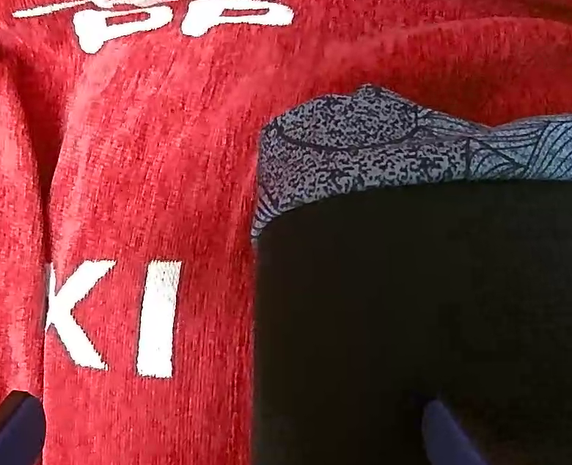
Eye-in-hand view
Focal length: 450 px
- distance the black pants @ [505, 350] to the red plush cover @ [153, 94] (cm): 20
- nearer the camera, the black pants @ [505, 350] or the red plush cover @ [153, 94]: black pants
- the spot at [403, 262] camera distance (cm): 12
